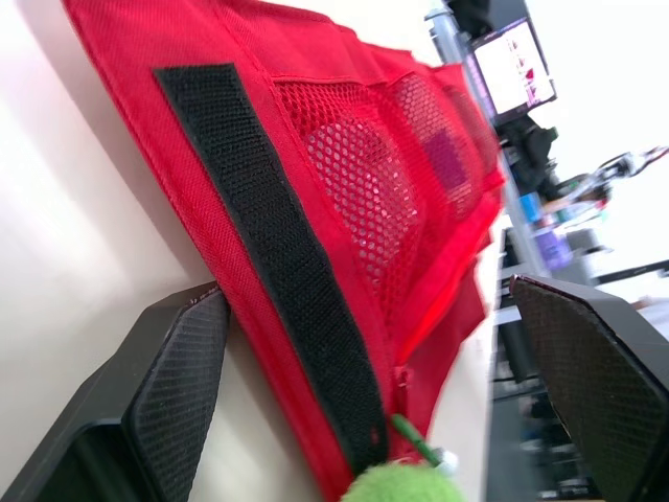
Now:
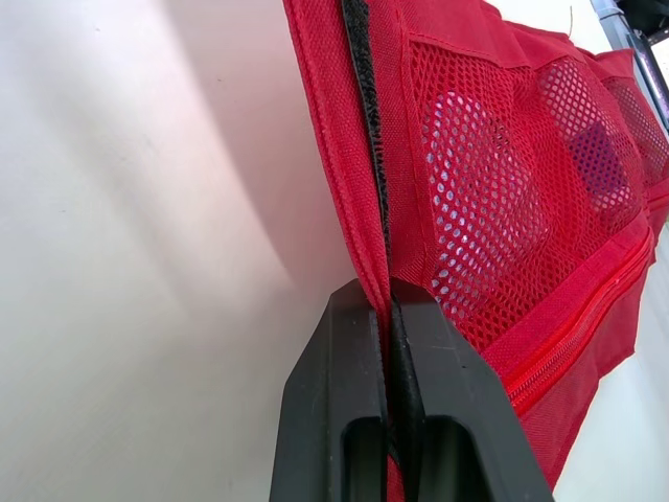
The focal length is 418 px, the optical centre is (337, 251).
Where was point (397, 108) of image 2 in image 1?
moved
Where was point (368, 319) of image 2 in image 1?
on the gripper
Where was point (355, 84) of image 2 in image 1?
moved
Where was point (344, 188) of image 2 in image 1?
moved
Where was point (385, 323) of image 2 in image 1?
moved
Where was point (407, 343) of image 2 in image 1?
on the gripper
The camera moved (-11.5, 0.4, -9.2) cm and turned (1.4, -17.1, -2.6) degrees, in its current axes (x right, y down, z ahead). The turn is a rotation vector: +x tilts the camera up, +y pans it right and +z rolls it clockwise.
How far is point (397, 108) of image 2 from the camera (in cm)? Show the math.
Match in image 1: it moved, so can't triangulate
Estimated depth ≈ 9.7 cm
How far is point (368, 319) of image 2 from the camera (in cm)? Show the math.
Match in image 1: it moves with the camera, so can't triangulate
Estimated depth ≈ 7.1 cm
